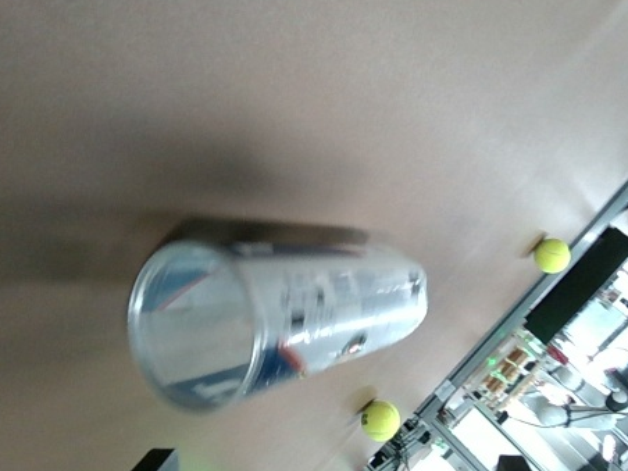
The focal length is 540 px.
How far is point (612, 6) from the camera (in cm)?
44.0
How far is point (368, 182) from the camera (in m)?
0.346
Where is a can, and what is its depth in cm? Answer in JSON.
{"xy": [231, 321], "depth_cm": 23.5}
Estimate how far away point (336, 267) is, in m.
0.296
